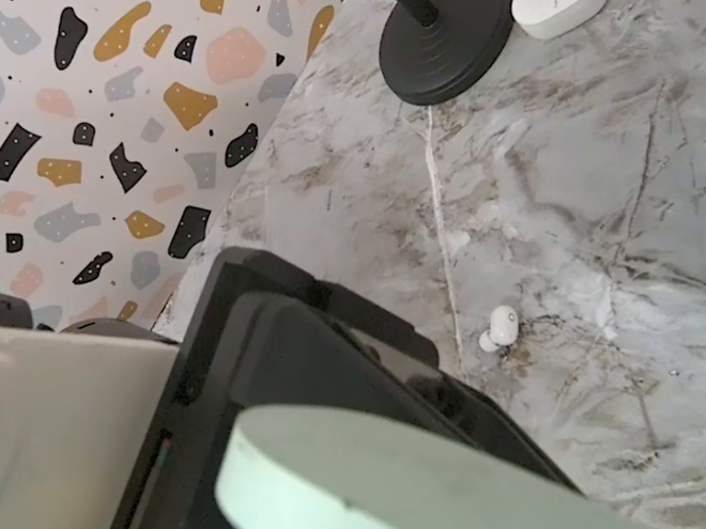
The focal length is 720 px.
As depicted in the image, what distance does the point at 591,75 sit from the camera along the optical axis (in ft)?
1.488

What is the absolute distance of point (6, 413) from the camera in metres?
0.100

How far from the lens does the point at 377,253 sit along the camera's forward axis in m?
0.525

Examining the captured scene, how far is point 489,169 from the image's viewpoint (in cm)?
48.2

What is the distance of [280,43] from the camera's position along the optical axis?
71.0 cm

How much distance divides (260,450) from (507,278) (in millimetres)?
383

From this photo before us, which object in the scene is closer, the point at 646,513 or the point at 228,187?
the point at 646,513

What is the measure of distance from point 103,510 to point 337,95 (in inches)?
19.84

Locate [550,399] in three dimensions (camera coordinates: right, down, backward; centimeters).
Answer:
(10.5, 6.6, -40.8)

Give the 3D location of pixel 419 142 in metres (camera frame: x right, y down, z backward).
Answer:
(0.048, -0.087, -0.531)

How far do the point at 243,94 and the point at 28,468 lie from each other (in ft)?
2.033

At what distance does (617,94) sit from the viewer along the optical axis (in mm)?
437

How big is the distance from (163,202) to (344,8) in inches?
10.05

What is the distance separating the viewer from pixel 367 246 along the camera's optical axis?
53.3 centimetres

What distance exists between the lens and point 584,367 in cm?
40.2

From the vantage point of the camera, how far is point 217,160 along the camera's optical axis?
725 millimetres

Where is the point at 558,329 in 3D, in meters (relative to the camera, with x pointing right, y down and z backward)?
(0.113, 0.032, -0.417)

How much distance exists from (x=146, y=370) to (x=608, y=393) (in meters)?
0.301

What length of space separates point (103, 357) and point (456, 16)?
44.8 cm

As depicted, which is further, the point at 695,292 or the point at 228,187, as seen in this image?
the point at 228,187
